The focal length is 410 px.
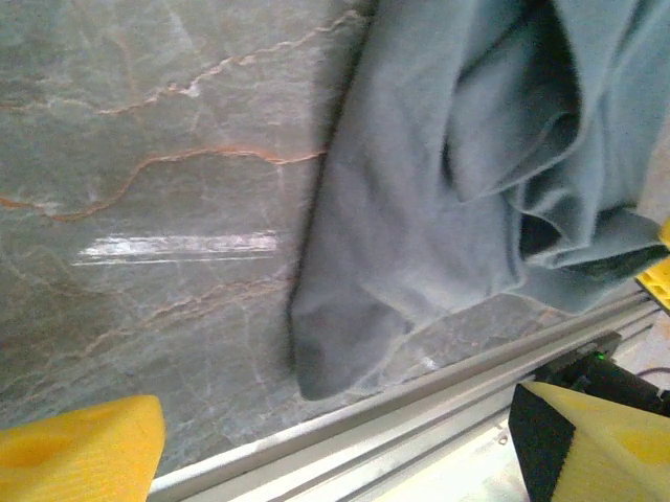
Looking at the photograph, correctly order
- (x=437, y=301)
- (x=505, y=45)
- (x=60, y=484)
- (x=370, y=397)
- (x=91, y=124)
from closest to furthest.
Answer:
(x=60, y=484)
(x=91, y=124)
(x=505, y=45)
(x=437, y=301)
(x=370, y=397)

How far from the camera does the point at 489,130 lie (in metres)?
0.145

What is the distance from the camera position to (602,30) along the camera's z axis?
0.129m

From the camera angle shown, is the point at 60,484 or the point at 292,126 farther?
the point at 292,126

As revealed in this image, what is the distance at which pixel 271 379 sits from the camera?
0.152m

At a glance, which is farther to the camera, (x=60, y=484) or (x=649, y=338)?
(x=649, y=338)

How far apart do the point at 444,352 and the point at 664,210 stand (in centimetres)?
32.9

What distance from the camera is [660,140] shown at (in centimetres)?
31.0

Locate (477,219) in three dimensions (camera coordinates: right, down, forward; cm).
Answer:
(6.4, -1.4, 17.7)

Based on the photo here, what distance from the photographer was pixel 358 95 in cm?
11.9

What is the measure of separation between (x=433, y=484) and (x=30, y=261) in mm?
305

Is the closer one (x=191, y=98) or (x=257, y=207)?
(x=191, y=98)

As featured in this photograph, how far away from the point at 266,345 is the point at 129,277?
0.055 m

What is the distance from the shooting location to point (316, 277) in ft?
0.458

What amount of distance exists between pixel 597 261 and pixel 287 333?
19.1 cm

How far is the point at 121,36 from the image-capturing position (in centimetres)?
8.2

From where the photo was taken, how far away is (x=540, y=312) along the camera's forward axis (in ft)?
0.987

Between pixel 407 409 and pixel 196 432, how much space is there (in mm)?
125

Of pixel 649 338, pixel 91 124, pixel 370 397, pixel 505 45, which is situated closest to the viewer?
pixel 91 124

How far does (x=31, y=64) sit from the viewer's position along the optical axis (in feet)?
0.249

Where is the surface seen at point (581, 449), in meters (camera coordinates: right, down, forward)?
(0.044, 0.034, 0.071)

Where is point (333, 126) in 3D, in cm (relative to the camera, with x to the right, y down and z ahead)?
(0.1, -3.8, 12.3)

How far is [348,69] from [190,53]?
46mm
